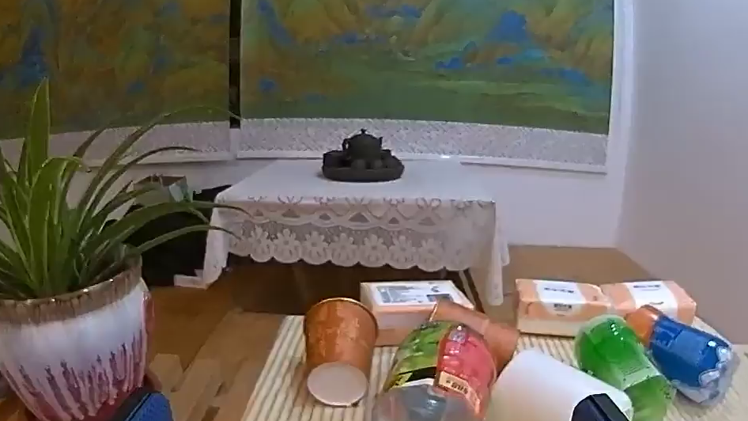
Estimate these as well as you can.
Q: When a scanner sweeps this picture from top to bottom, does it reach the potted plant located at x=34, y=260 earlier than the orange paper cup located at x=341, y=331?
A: Yes.
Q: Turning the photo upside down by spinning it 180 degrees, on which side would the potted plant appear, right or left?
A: Right.
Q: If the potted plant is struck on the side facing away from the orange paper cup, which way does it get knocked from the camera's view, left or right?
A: Right.
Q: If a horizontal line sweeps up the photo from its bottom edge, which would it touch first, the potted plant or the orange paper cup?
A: The orange paper cup.
